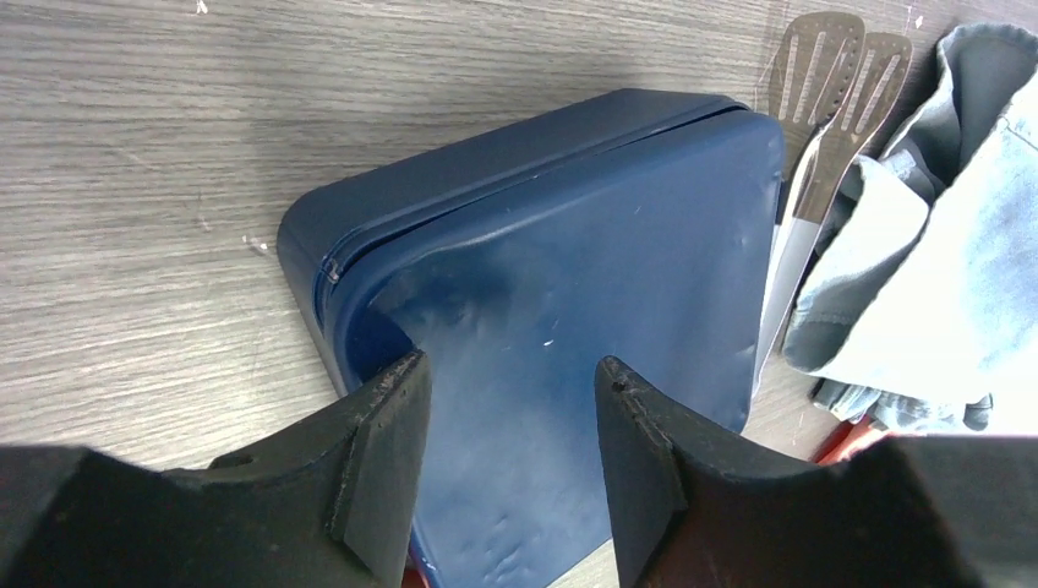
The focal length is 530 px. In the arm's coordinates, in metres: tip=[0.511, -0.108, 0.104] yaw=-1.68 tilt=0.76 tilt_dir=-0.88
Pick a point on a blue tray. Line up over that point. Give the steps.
Blue tray: pixel (552, 245)
Going straight down, the gripper lands at: (481, 340)
Gap right in the picture ~ 0.024 m
Gap up in the picture ~ 0.027 m
Picture right, in the arm's axes = (cos(yaw), sin(yaw)) = (cos(-1.68), sin(-1.68)) = (-0.109, -0.994)
Picture up, in the arm's axes = (-sin(yaw), cos(yaw)) = (0.994, -0.109)
Move = gap right * picture right + gap up * picture up = 0.024 * (-0.109, -0.994) + 0.027 * (0.994, -0.109) = (0.024, -0.027) m
Target = tip + move = (0.511, -0.108) + (0.024, -0.027) = (0.535, -0.135) m
Distance to move = sqrt(0.024**2 + (-0.027)**2) = 0.036 m
Lined up before the move (within 0.02 m)? 0.036 >= 0.02, so no
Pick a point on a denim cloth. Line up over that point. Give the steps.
Denim cloth: pixel (913, 321)
Going straight down, the gripper lands at: (481, 340)
Gap right in the picture ~ 0.377 m
Gap up in the picture ~ -0.086 m (as if seen from straight overhead; perspective puts the point's pixel above the landing spot)
Picture right, in the arm's axes = (cos(yaw), sin(yaw)) = (cos(-1.68), sin(-1.68)) = (-0.109, -0.994)
Picture up, in the arm's axes = (-sin(yaw), cos(yaw)) = (0.994, -0.109)
Move = gap right * picture right + gap up * picture up = 0.377 * (-0.109, -0.994) + (-0.086) * (0.994, -0.109) = (-0.127, -0.365) m
Target = tip + move = (0.511, -0.108) + (-0.127, -0.365) = (0.384, -0.473) m
Distance to move = sqrt((-0.127)**2 + (-0.365)**2) = 0.386 m
Lined up before the move (within 0.02 m)? 0.386 >= 0.02, so no
